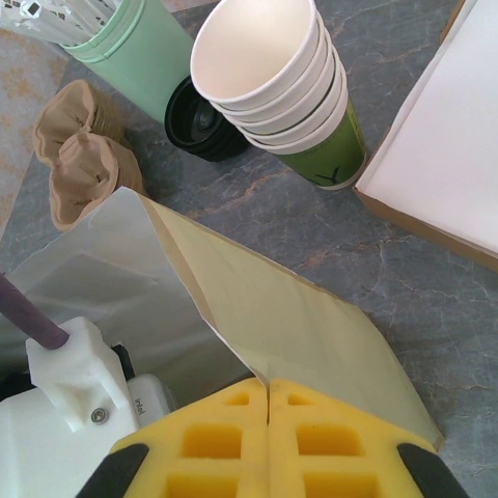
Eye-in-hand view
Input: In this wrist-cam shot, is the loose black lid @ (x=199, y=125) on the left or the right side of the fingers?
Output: left
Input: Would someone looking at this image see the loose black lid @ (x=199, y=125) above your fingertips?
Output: yes
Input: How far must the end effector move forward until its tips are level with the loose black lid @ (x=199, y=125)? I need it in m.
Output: 0.388
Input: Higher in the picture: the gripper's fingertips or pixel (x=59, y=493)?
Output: the gripper's fingertips
